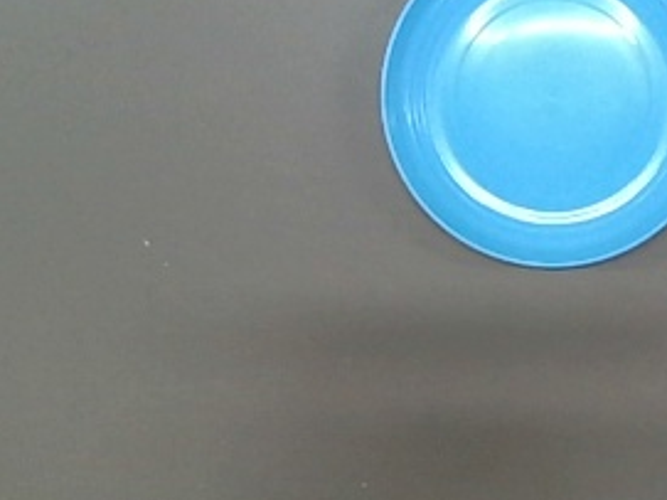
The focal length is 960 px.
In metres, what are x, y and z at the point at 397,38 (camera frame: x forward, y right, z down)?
(0.543, 0.037, -0.121)

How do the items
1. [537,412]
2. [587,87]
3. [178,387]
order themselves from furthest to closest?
[178,387] > [537,412] > [587,87]

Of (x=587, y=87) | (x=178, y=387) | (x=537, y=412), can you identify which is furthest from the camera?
(x=178, y=387)

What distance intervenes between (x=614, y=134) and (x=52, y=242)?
1.158ft

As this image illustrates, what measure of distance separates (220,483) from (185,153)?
208mm

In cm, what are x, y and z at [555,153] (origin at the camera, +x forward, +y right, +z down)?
(54.8, 13.0, -5.6)

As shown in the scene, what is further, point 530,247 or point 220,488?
point 220,488

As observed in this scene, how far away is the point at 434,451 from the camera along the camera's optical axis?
603mm

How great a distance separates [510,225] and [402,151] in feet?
0.252

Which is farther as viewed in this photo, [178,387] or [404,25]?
[178,387]

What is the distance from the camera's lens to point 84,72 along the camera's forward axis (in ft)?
2.015

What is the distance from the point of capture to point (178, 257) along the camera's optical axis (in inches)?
24.38

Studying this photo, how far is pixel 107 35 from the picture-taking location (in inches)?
23.91

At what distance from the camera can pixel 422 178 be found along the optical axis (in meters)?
0.555

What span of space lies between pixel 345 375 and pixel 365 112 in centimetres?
16.3

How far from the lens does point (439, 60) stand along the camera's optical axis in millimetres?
549

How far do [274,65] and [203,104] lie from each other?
50 mm

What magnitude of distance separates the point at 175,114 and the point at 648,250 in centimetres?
29.9

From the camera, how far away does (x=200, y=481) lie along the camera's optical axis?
2.097 feet

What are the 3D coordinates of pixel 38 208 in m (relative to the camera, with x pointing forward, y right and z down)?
(0.634, -0.179, -0.028)

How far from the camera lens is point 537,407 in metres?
0.584

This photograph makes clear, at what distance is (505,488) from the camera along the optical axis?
59.6 cm

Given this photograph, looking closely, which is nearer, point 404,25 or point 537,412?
point 404,25
